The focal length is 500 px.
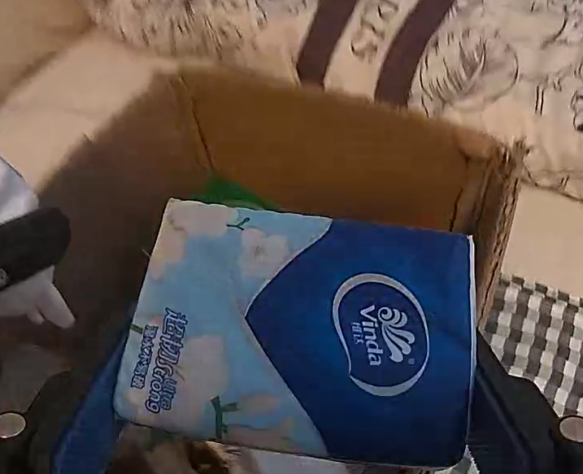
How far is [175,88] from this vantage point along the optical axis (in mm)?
308

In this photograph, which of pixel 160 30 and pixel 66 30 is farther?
pixel 66 30

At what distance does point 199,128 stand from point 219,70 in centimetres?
5.0

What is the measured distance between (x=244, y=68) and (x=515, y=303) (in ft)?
1.186

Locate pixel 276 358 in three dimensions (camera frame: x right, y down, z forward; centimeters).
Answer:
(-0.3, 2.4, 9.7)

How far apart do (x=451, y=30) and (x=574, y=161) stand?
0.175 meters

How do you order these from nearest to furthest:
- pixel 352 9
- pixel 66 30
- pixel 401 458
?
pixel 401 458, pixel 352 9, pixel 66 30

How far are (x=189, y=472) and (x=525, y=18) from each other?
49.5 cm

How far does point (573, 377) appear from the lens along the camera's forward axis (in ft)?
0.961

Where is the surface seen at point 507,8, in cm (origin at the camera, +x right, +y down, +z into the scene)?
(22.4, -23.1, 44.3)

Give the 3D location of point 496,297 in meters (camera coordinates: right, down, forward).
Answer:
(0.149, 0.046, 0.345)

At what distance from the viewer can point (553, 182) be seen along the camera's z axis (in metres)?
0.385

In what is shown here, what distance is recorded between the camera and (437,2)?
1.506 feet

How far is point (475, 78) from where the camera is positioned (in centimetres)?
40.3

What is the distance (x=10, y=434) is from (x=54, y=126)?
0.549 metres

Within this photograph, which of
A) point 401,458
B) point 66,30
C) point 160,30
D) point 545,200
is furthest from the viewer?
point 66,30

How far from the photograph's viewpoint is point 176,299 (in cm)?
10.4

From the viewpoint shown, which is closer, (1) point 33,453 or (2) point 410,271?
(1) point 33,453

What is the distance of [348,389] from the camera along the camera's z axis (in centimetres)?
9.4

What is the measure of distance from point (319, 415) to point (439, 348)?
2.7 cm

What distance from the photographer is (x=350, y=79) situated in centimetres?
45.5

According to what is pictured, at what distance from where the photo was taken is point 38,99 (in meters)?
0.587

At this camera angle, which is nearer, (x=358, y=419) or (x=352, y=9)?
(x=358, y=419)
